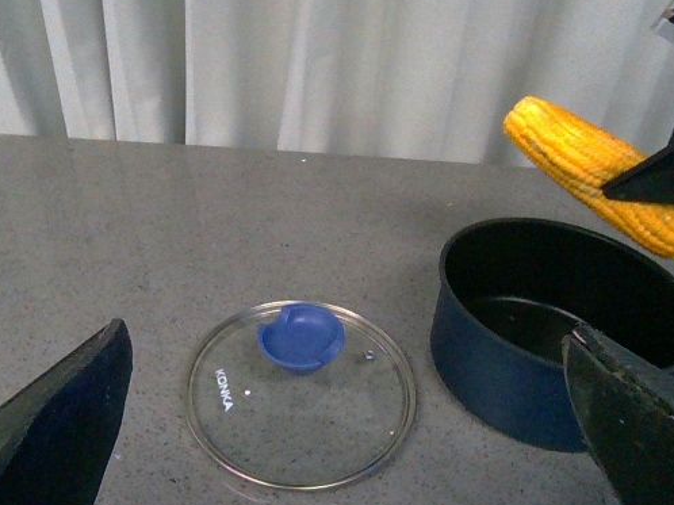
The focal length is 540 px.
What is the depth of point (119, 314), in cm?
46.3
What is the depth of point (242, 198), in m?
0.64
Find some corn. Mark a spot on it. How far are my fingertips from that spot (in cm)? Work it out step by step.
Where the fingertips would meet: at (339, 342), depth ≈ 10.2 cm
Corn: at (578, 153), depth ≈ 36.3 cm
Forward = object depth - fingertip depth = 36.3 - 10.2 = 26.1 cm
Right of the fingertips ≈ 18.4 cm
Down from the fingertips ≈ -7.2 cm
Straight-line distance = √(forward² + right² + down²) = √(26.1² + 18.4² + (-7.2)²) = 32.7 cm
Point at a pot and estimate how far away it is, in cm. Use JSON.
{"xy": [524, 280], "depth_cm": 46.9}
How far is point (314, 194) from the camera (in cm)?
65.2
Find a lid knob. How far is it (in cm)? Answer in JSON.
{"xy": [303, 339], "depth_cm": 37.8}
